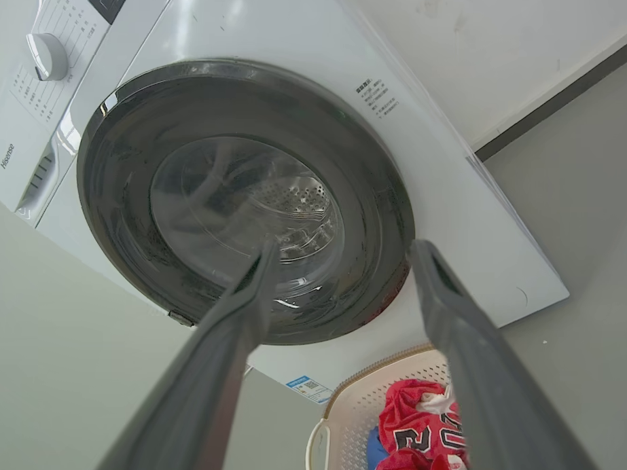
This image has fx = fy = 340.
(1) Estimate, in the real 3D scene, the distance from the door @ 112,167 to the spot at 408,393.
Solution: approx. 59.1cm
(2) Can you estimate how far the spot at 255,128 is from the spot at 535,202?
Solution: approx. 69.3cm
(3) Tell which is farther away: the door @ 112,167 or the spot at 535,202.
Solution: the spot at 535,202
